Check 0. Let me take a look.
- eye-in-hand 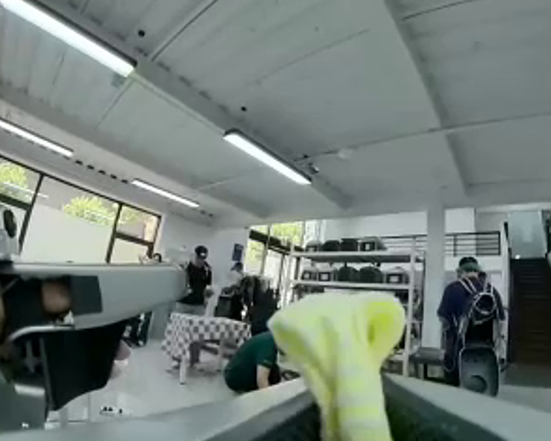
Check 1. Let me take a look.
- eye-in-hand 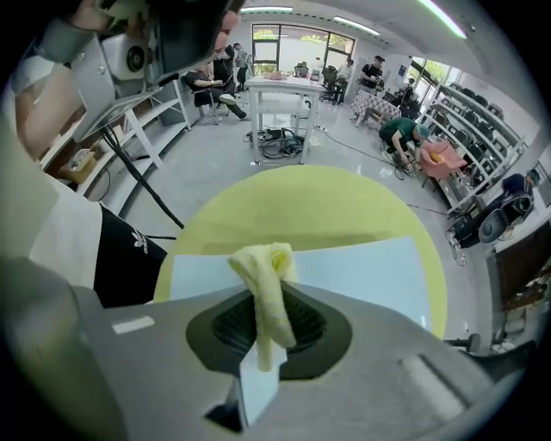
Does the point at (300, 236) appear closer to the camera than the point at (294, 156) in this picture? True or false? true
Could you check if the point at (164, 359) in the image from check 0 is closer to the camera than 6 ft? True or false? false
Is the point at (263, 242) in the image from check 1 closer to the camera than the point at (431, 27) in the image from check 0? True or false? true
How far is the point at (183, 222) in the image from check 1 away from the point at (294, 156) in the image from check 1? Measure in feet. 4.5 ft
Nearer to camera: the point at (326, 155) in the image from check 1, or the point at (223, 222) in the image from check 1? the point at (223, 222) in the image from check 1
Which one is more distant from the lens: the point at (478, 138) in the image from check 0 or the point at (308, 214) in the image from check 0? the point at (308, 214) in the image from check 0
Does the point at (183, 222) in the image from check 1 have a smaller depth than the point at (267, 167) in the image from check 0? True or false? true
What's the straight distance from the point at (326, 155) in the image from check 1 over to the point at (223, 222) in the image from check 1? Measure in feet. 5.6 ft
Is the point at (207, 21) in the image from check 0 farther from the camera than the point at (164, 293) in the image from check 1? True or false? true
